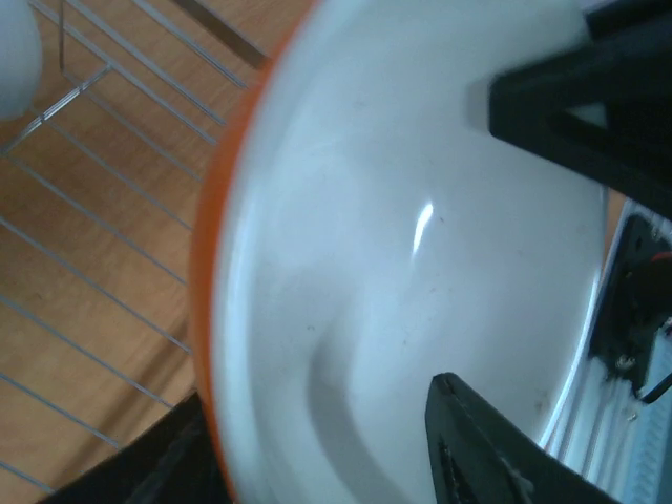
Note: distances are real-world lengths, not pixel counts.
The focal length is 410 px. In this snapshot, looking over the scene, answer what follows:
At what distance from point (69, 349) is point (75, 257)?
55mm

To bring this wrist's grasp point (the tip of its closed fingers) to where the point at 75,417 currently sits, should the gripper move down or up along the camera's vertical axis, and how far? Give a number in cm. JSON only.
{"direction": "down", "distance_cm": 6.2}

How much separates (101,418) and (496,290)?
0.751 feet

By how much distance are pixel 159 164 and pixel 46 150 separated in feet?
0.220

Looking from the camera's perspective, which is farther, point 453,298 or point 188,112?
point 188,112

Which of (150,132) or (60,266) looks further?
(150,132)

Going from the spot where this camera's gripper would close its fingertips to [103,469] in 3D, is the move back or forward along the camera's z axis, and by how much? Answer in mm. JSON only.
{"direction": "back", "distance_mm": 40}

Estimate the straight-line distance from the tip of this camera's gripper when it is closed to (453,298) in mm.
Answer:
62

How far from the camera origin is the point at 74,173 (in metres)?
0.264

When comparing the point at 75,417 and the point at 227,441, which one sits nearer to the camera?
the point at 227,441

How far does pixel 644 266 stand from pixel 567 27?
0.434m

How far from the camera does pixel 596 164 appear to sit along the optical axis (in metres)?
0.100

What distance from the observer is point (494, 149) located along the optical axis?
0.123 metres

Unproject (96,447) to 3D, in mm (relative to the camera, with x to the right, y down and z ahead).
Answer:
(-135, 113, 232)

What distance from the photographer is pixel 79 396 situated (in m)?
0.235

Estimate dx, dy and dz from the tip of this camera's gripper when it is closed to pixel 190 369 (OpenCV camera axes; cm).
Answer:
(-9.1, 4.3, 16.7)

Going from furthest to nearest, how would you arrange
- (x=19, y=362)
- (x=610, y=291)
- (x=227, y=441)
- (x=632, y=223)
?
(x=632, y=223) → (x=610, y=291) → (x=19, y=362) → (x=227, y=441)

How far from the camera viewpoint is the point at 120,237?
0.861 ft

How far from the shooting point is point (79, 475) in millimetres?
226

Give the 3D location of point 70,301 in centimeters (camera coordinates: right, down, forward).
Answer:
(-15.8, 3.2, 24.5)

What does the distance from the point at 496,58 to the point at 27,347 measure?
27.1 centimetres

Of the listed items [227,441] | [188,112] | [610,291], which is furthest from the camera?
[610,291]

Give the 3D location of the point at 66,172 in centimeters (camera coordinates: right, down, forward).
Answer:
(-17.1, -4.9, 26.2)

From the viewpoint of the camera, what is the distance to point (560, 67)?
0.293 ft

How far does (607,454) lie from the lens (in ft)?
1.242

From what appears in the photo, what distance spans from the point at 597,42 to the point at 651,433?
1.555 feet

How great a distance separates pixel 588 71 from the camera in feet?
0.279
